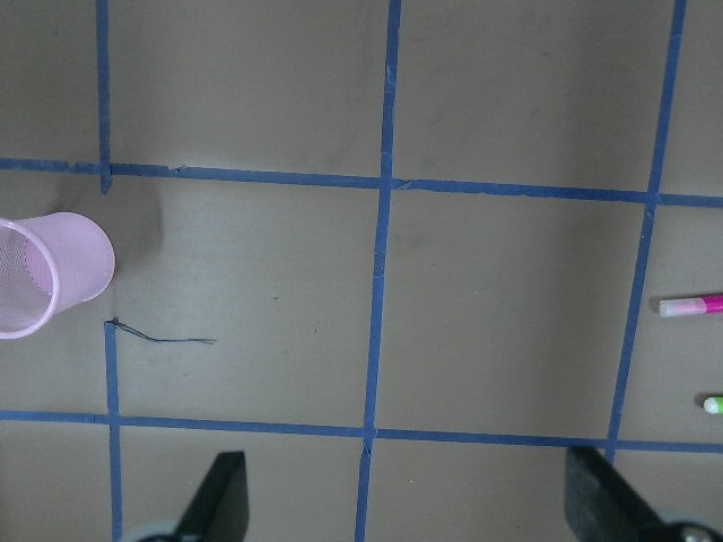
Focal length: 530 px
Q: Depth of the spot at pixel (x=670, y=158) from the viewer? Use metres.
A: 0.462 metres
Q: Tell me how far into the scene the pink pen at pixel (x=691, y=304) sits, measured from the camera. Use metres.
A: 0.478 metres
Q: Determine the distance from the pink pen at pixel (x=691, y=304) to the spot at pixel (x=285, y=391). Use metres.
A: 0.385 metres
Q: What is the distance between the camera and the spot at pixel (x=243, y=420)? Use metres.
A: 0.509 metres
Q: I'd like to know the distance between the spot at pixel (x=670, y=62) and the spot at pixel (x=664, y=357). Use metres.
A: 0.266 metres
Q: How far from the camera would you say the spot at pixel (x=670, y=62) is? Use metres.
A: 0.447 metres
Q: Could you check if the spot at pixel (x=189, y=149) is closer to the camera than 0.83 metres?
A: yes
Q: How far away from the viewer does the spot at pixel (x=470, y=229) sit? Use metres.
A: 0.474 metres
